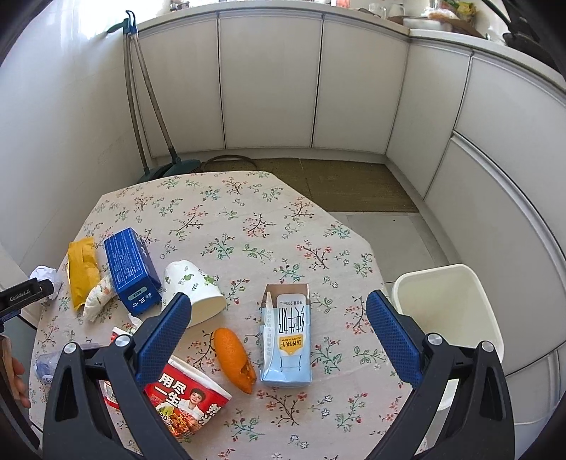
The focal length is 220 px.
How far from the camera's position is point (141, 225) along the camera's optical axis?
0.347 meters

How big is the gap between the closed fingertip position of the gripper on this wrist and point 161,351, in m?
0.077

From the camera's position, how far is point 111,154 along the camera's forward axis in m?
0.598

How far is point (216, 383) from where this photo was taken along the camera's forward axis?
19.8 centimetres

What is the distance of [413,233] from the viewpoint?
734 millimetres

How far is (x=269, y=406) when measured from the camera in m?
0.184

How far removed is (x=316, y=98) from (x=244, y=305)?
2.846 ft

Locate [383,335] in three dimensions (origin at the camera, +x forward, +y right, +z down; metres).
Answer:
(0.083, 0.048, 0.046)

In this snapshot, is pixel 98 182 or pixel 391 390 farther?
pixel 98 182

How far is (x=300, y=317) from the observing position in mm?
230

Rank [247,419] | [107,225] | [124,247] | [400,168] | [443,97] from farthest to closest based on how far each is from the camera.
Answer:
[400,168], [443,97], [107,225], [124,247], [247,419]

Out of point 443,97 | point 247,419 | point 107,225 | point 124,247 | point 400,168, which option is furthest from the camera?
point 400,168

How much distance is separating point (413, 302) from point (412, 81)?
35.18 inches

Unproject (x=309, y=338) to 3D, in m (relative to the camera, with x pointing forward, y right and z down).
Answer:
(0.208, 0.032, 0.109)

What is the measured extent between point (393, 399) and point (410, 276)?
0.190 m

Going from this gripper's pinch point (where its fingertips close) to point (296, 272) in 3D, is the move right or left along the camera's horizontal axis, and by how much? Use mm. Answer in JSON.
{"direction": "right", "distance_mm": 24}

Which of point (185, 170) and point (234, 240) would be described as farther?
point (185, 170)

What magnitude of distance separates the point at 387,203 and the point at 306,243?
2.199 feet

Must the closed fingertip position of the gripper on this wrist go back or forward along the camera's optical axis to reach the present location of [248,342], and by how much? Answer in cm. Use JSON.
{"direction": "forward", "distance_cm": 10.6}

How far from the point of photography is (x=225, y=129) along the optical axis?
0.870m

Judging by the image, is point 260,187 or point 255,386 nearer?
point 255,386

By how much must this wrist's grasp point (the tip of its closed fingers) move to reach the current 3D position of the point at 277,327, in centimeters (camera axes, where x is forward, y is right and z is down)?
(10.1, -0.3, 6.8)

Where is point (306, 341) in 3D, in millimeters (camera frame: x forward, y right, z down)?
(206, 29, 111)

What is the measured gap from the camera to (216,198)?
399 mm

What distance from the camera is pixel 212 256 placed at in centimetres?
31.9

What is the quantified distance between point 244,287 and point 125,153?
2.655ft

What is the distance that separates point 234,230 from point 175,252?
103 millimetres
